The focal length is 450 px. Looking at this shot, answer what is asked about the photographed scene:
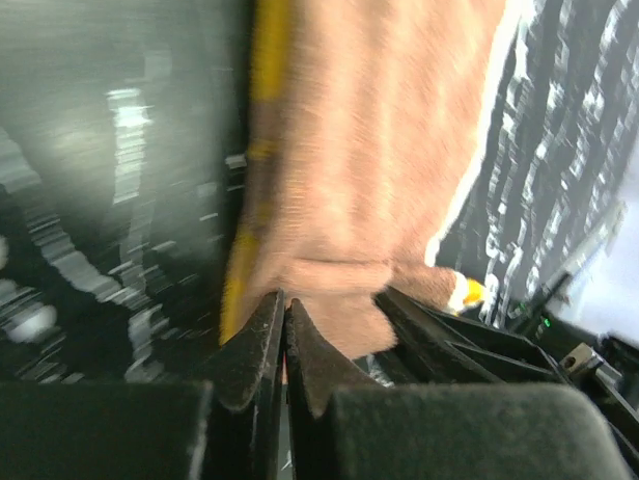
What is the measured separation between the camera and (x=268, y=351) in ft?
0.311

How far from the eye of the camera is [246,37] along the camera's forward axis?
0.392ft

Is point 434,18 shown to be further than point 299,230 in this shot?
Yes

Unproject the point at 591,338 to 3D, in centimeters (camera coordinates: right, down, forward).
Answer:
(29.1, 10.5, 49.6)

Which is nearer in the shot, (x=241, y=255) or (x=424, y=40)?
(x=241, y=255)

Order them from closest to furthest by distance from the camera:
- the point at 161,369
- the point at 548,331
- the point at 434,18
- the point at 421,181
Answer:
1. the point at 161,369
2. the point at 434,18
3. the point at 421,181
4. the point at 548,331

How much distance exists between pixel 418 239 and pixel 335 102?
9.6 centimetres

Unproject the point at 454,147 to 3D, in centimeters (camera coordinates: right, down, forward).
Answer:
(6.2, -4.3, 21.1)

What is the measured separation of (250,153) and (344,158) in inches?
1.30

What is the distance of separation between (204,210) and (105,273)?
0.108 feet

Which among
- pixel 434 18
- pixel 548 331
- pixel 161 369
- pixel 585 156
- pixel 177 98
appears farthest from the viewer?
pixel 548 331

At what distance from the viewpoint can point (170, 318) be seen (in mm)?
136

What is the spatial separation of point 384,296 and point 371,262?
0.065 feet

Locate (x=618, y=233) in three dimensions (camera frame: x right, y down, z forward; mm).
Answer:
(449, -10, 701)

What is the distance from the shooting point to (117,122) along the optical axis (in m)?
0.102

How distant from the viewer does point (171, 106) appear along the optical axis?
11.1 centimetres

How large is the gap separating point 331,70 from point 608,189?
51.7 cm

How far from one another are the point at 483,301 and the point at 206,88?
29.9cm

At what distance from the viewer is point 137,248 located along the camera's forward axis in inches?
4.66

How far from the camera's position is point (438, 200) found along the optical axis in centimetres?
21.5

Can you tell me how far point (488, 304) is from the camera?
0.365m

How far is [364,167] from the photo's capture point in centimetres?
16.0

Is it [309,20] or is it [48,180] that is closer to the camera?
[48,180]
